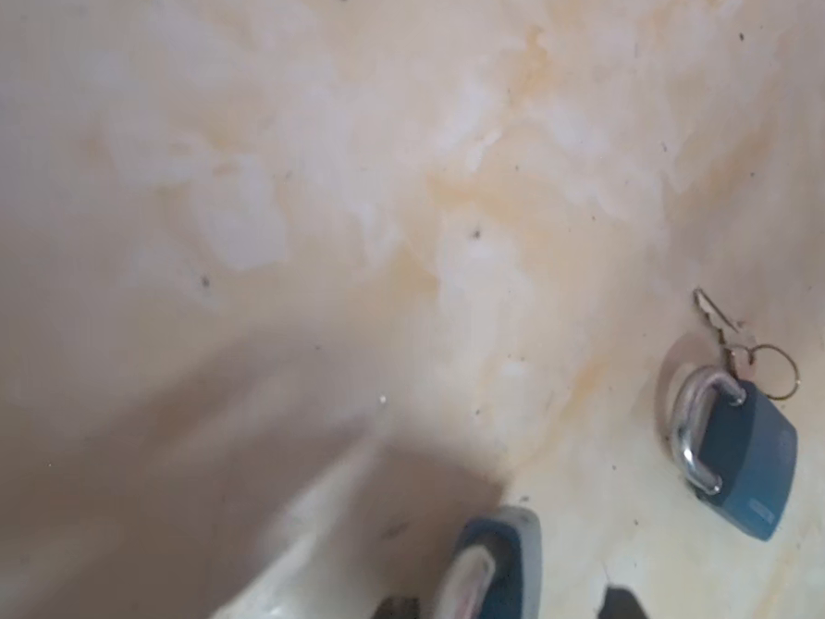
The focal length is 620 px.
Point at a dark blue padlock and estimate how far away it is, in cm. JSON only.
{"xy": [731, 439], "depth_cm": 18.7}
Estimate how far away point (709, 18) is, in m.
0.190
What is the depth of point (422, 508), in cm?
12.5
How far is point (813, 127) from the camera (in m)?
0.241
